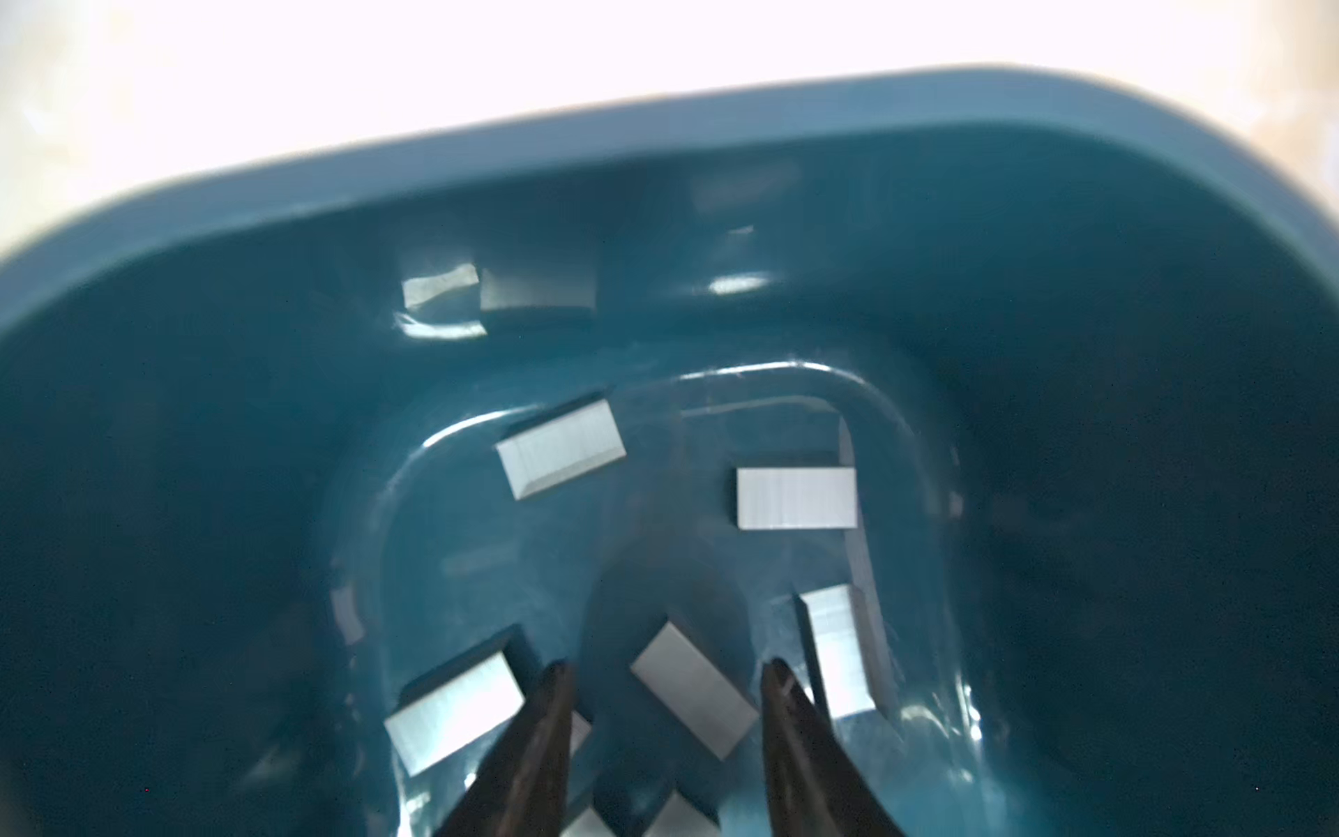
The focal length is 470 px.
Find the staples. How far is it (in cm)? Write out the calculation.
Pixel: (562, 448)
Opposite edges: (505, 472), (616, 426)
Apparent size = √((616 - 505)² + (472 - 426)²) = 120 px
Physical size ≈ 2.6 cm
Distance from the camera = focal length × physical size / apparent size = 470 × 2.6 / 120 = 10.2 cm
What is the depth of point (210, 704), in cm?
7.2
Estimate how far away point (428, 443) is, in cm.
10.1
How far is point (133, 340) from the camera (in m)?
0.048
